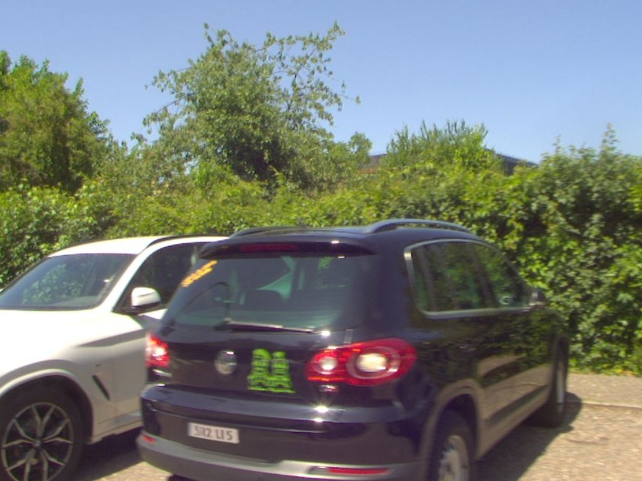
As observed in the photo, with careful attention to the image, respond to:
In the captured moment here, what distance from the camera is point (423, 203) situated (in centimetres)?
864

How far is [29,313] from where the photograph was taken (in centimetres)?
487

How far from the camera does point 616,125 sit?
7.82 m

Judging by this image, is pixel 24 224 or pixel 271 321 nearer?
pixel 271 321

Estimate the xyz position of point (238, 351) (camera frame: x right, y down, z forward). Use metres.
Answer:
(-0.41, 0.52, 3.27)

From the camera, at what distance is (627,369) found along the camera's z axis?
742cm

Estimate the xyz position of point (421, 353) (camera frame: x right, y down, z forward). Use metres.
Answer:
(0.45, 0.49, 3.03)

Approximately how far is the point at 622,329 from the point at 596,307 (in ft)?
1.14

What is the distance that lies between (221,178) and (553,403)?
1044cm

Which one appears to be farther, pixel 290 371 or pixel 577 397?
pixel 577 397

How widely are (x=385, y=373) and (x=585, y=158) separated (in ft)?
22.5

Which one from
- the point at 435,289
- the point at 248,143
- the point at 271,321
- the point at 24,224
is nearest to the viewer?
the point at 271,321

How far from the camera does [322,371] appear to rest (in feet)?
9.78

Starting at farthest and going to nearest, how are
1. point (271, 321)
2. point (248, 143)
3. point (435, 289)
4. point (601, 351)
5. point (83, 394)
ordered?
point (248, 143) → point (601, 351) → point (83, 394) → point (435, 289) → point (271, 321)

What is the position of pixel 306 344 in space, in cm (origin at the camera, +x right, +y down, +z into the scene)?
(-7, 46, 307)

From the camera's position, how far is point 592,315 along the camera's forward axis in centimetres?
768

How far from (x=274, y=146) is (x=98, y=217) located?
6303 mm

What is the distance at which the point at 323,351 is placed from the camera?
3111mm

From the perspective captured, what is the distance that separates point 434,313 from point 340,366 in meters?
0.74

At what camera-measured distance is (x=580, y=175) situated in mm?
7604

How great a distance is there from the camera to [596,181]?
747 cm

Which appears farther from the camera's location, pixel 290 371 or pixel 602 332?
pixel 602 332

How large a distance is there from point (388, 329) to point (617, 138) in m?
5.74
